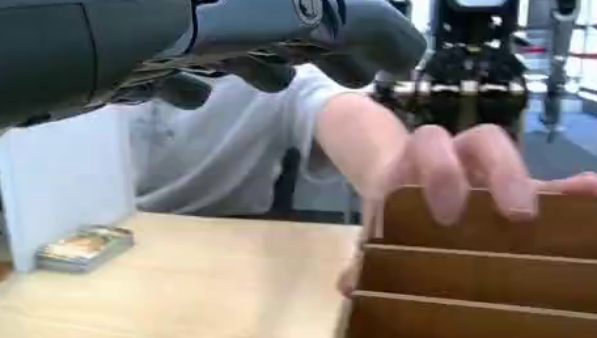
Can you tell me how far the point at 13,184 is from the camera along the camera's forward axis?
485mm

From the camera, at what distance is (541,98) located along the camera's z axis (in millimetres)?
2145

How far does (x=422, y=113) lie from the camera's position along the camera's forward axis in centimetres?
212.4

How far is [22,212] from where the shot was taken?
0.492 metres

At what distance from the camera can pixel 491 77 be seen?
2.029 meters
